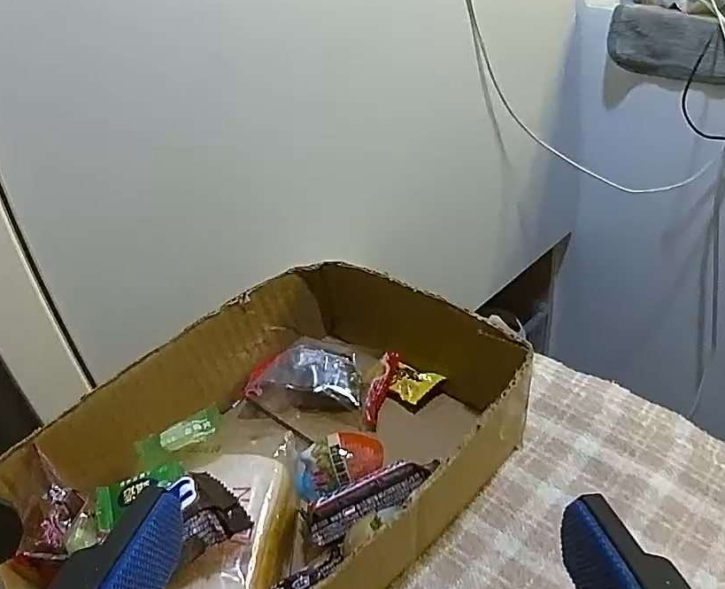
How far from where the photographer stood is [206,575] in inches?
7.53

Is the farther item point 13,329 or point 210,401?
point 210,401

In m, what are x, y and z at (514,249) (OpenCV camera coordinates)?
(0.179, -0.055, 0.628)

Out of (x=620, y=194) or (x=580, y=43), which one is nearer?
(x=580, y=43)

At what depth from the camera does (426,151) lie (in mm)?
462

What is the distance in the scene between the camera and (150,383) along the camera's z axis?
0.292 meters

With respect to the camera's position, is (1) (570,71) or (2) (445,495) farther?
(1) (570,71)

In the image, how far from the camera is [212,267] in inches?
13.76

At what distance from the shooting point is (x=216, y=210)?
0.338m

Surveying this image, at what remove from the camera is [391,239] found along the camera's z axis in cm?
47.1

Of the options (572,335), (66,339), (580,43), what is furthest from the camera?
(572,335)

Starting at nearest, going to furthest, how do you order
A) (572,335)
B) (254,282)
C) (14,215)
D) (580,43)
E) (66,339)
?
1. (14,215)
2. (66,339)
3. (254,282)
4. (580,43)
5. (572,335)

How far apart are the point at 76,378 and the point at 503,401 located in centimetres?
24.0

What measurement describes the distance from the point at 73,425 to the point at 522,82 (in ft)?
1.686

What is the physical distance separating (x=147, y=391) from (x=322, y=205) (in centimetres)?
18.9

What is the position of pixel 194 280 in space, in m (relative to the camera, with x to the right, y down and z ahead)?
(-0.109, -0.011, 0.343)

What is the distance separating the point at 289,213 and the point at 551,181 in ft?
1.288

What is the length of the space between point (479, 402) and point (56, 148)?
273mm

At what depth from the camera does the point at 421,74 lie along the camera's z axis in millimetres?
426

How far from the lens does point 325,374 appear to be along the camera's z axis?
0.306 meters

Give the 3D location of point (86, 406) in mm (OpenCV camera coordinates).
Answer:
(-150, 57, 265)

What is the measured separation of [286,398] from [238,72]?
0.202 meters

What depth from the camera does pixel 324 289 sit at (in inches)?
14.20
